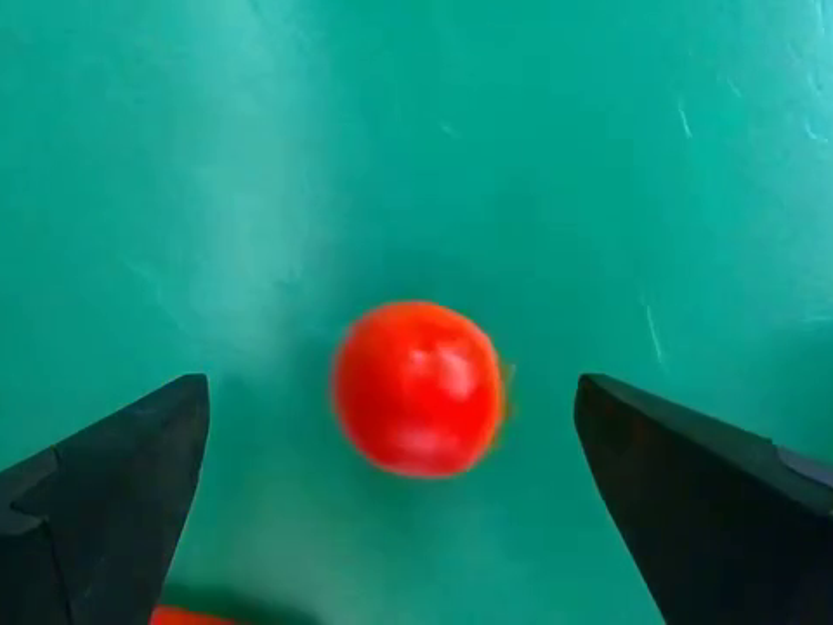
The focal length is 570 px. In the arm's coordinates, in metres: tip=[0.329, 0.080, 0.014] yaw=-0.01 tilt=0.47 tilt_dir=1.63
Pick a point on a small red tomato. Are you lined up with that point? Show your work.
Small red tomato: pixel (419, 386)
Where the gripper would land: (407, 404)
Error right in the picture ≈ 0.002 m
Error up in the picture ≈ 0.004 m
Picture right, in the arm's axes = (cos(yaw), sin(yaw)) = (cos(-0.01), sin(-0.01)) = (1.000, -0.010)
Picture up, in the arm's axes = (-sin(yaw), cos(yaw)) = (0.010, 1.000)
Move = error right × picture right + error up × picture up = 0.002 × (1.000, -0.010) + 0.004 × (0.010, 1.000) = (0.002, 0.004) m
Goal = tip + move = (0.329, 0.080) + (0.002, 0.004) = (0.331, 0.084) m
Distance to move = √(0.002² + 0.004²) = 0.004 m
Lined up (within 0.02 m)? 0.004 < 0.02, so yes
